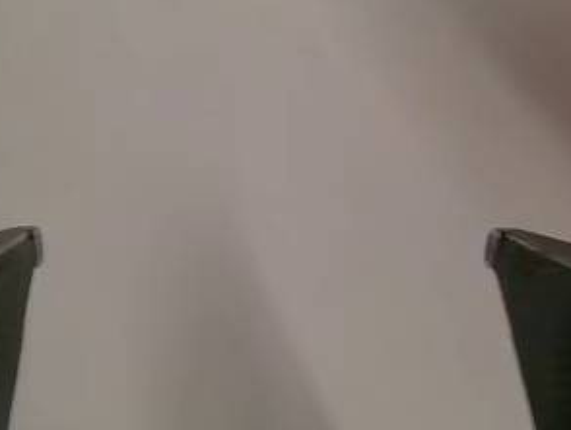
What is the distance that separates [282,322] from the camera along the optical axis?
14.9 centimetres

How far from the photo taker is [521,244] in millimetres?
97

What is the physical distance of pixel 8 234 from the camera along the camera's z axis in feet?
0.315

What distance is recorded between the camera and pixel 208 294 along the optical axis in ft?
0.487

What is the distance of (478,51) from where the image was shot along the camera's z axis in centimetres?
21.6

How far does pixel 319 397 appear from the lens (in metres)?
0.141

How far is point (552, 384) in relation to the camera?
88 mm

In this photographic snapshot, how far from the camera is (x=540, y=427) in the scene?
0.297 feet
